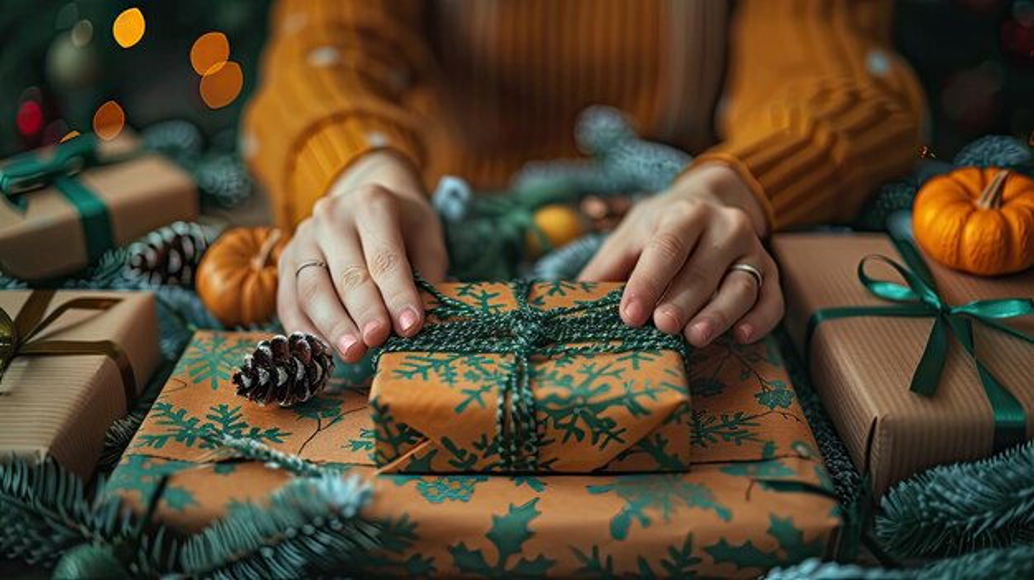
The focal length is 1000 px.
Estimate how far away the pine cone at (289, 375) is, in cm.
64.7
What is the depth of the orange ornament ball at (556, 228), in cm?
90.2
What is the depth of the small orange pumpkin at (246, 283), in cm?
77.8
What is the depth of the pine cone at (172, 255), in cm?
83.8
